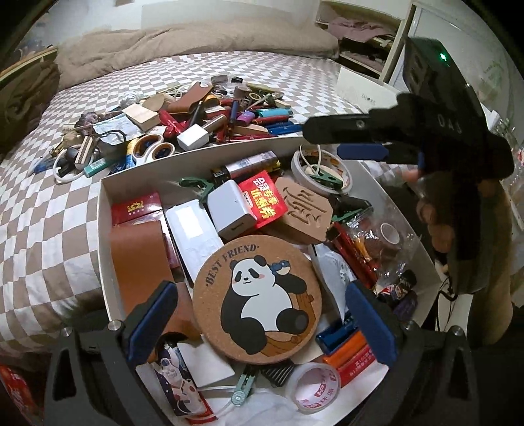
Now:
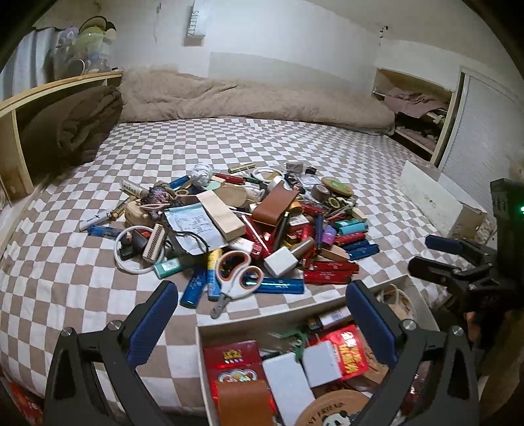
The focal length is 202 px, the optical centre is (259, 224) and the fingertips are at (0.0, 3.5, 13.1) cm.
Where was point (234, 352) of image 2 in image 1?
[137, 204]
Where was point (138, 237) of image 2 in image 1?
[71, 150]
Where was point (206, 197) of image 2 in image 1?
[130, 108]
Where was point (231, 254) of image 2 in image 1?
[146, 137]
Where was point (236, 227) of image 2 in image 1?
[150, 117]
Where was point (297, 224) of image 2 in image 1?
[213, 111]
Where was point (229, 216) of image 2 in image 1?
[146, 113]
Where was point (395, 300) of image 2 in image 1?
[318, 158]
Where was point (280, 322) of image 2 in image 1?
[181, 173]
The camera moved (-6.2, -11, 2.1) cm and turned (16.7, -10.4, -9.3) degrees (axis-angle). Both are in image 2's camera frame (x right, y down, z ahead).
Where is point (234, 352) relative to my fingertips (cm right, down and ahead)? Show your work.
Same point in image 1: (137, 204)
Lens distortion: too large to triangulate
Estimated depth ≈ 17.1 cm
Right of the camera ≈ -2.5 cm
Down from the camera ≈ 12.7 cm
Offset = (right, down, depth) - fingertips = (-2.5, 12.7, 17.1) - (0.0, 3.5, 13.1) = (-2.5, 9.2, 4.0) cm
Is that point where the fingertips would close? no
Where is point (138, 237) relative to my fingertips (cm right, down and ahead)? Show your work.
Same point in image 1: (71, 150)
Lens distortion: too large to triangulate
Estimated depth ≈ 25.4 cm
Right of the camera ≈ -17.6 cm
Down from the camera ≈ 1.8 cm
Offset = (right, down, depth) - fingertips = (-17.6, 1.8, 25.4) - (0.0, 3.5, 13.1) = (-17.6, -1.7, 12.3) cm
Is that point where the fingertips would close? no
